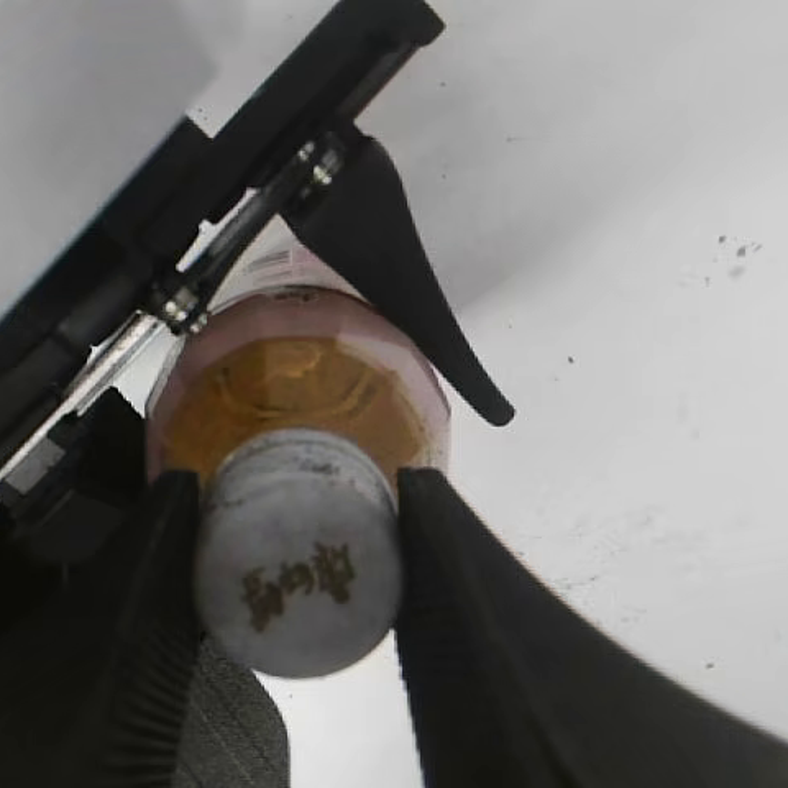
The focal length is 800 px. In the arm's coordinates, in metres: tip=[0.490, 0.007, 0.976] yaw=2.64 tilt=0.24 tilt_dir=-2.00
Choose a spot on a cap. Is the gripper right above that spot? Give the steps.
Cap: at (301, 572)
Where the gripper would land: (301, 532)
Gap right in the picture ≈ 0.000 m
Gap up in the picture ≈ 0.002 m
Picture right, in the arm's axes = (cos(yaw), sin(yaw)) = (cos(2.64), sin(2.64)) = (-0.877, 0.481)
Picture up, in the arm's axes = (-sin(yaw), cos(yaw)) = (-0.481, -0.877)
Move = gap right · picture right + gap up · picture up = 0.000 · (-0.877, 0.481) + 0.002 · (-0.481, -0.877) = (-0.001, -0.002) m
New position = tip + move = (0.490, 0.007) + (-0.001, -0.002) = (0.489, 0.005) m
Length of the move = √((-0.001)² + (-0.002)²) = 0.002 m
Lined up (within 0.02 m)? 0.002 < 0.02, so yes
